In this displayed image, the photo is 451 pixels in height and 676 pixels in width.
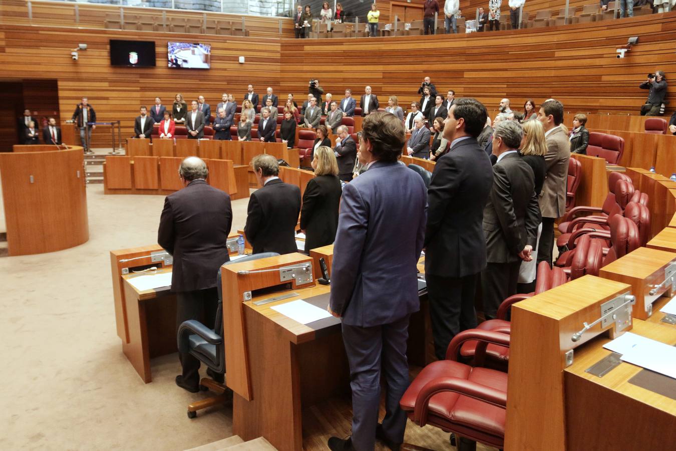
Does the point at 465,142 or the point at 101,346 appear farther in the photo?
the point at 101,346

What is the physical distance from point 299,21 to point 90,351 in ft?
40.0

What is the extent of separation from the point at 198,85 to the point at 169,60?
901mm

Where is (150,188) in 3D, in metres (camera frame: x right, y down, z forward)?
(-3.21, -0.64, 9.44)

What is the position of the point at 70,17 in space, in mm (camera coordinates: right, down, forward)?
(-6295, -4903, 12961)

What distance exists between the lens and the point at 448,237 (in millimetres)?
2402

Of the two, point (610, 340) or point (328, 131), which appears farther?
point (328, 131)

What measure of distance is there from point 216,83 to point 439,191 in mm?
12828

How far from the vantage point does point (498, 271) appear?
116 inches

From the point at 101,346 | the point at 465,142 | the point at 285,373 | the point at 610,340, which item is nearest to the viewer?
the point at 610,340

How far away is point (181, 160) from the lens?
909 centimetres

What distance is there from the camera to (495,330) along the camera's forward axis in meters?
2.16

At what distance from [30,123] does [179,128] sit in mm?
3309

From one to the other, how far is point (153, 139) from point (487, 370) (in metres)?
9.15

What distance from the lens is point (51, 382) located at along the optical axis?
328cm

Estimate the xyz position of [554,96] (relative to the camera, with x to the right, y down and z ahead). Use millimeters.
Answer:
(4119, -2452, 10461)

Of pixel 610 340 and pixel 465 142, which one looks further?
pixel 465 142

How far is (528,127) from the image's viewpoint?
136 inches

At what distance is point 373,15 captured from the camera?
13.2 m

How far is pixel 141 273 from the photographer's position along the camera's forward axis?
3451 millimetres

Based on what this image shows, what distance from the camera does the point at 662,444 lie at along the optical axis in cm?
118

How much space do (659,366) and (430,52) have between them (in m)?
11.8

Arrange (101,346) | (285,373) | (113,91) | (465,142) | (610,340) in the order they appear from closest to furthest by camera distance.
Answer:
(610,340)
(285,373)
(465,142)
(101,346)
(113,91)
